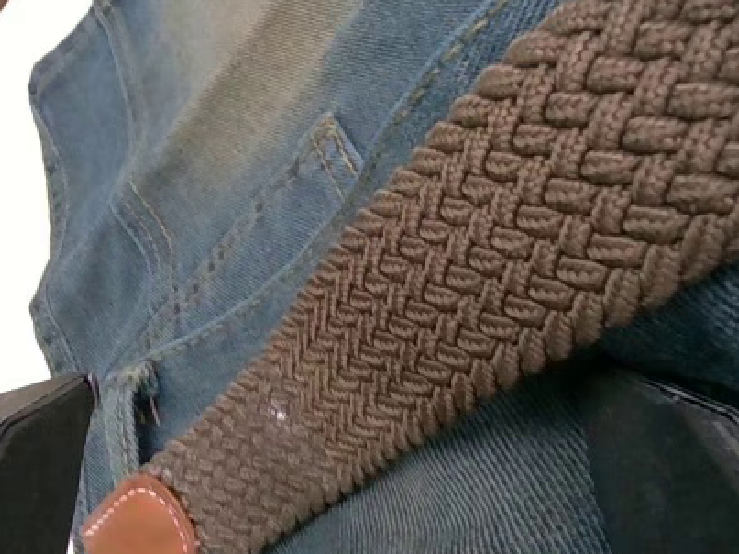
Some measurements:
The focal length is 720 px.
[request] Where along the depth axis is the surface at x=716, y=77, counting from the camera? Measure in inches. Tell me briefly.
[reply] Estimated at 3.0 inches.
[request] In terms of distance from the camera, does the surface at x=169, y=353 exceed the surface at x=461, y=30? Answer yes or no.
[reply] Yes.
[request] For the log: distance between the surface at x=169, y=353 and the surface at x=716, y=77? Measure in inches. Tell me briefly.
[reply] Around 5.6 inches, point to point.
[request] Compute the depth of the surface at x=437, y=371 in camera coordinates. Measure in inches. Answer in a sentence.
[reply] It's 3.9 inches away.
